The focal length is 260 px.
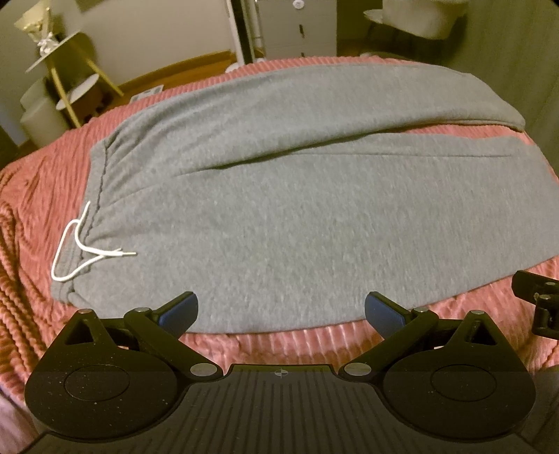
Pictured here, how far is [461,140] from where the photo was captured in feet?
1.252

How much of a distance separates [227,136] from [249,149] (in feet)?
0.204

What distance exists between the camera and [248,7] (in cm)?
101.4

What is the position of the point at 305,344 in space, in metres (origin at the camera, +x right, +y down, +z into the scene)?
(0.023, 0.118, 0.266)

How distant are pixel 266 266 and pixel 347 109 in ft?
1.022

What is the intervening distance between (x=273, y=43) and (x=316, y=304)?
1405 millimetres

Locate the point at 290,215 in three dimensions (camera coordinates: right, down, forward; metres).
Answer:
(0.008, -0.022, 0.325)

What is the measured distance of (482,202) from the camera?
32.5 cm

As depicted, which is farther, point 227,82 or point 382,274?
point 227,82

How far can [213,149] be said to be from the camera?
38.3cm

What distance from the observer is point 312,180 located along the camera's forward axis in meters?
0.347

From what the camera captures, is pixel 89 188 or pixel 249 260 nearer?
pixel 249 260

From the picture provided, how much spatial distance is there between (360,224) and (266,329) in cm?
16.8

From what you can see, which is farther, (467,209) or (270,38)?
(270,38)

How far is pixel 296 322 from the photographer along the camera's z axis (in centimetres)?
27.4

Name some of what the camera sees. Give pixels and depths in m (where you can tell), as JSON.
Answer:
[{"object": "gold side table", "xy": [55, 77]}, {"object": "white drawstring", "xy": [80, 244], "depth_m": 0.325}, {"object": "pink ribbed blanket", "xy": [35, 217]}]

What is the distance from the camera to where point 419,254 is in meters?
0.299

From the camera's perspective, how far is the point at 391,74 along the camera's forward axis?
47.9cm
